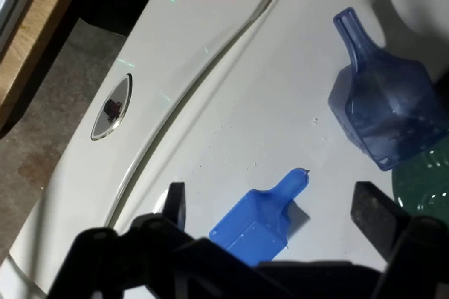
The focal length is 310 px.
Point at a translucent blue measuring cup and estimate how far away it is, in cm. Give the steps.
Position in the image: (385, 103)
Endpoints: (335, 16), (416, 154)
Apparent size = sqrt((416 - 335)^2 + (154 - 16)^2) = 160 px
Physical size: about 12.9 cm
Distance from the camera = focal length * physical size / apparent size = 310 * 12.9 / 160 = 25.0 cm
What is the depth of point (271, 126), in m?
0.32
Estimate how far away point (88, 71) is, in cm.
118.3
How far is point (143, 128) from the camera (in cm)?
36.1
